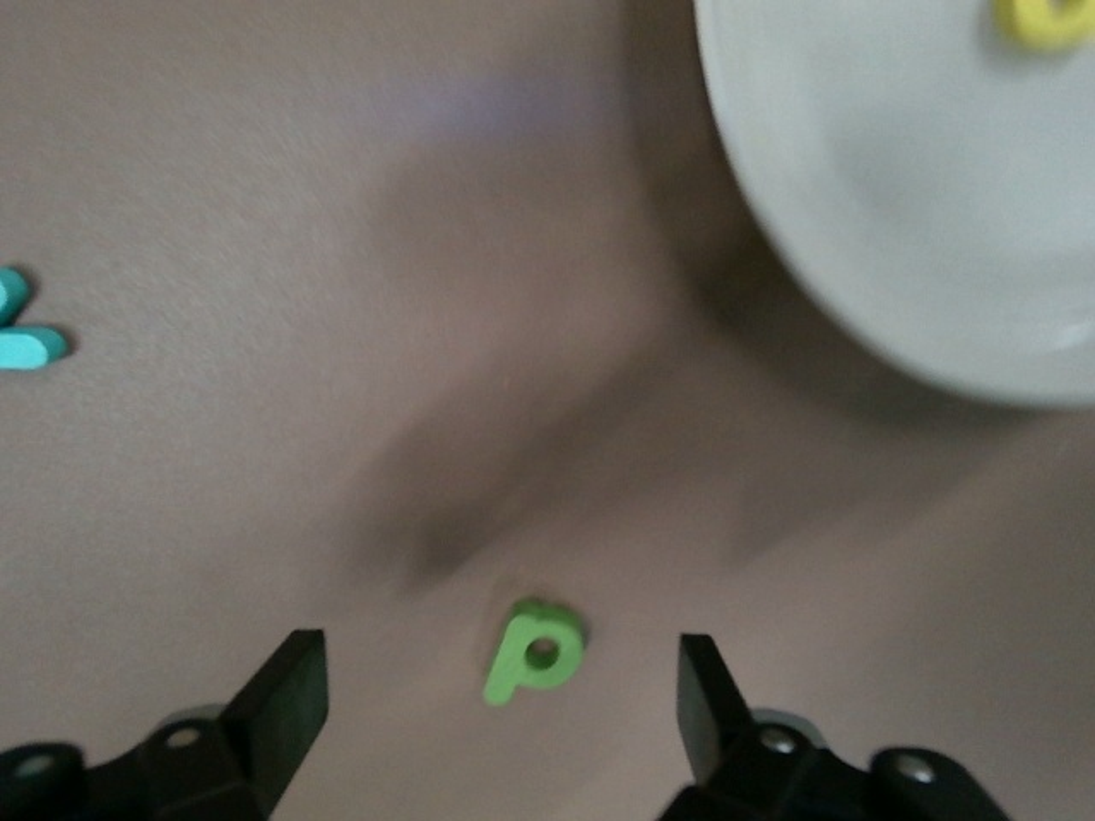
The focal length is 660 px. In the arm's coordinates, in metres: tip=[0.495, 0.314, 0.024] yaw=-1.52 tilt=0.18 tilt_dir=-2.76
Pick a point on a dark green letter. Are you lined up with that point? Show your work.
Dark green letter: at (538, 647)
Spot straight below the gripper: (507, 588)
Gap right in the image ≈ 0.009 m
Gap up in the image ≈ -0.020 m
Image right, in the arm's axes = (cos(yaw), sin(yaw)) = (cos(-1.52), sin(-1.52)) = (0.051, -0.999)
Image up, in the arm's axes = (-sin(yaw), cos(yaw)) = (0.999, 0.051)
Move = gap right × image right + gap up × image up = 0.009 × (0.051, -0.999) + (-0.020) × (0.999, 0.051) = (-0.020, -0.010) m
New position = tip + move = (0.495, 0.314) + (-0.020, -0.010) = (0.475, 0.304) m
Length of the move = √((-0.020)² + (-0.010)²) = 0.022 m
Lined up (within 0.02 m)? 0.022 ≥ 0.02, so no
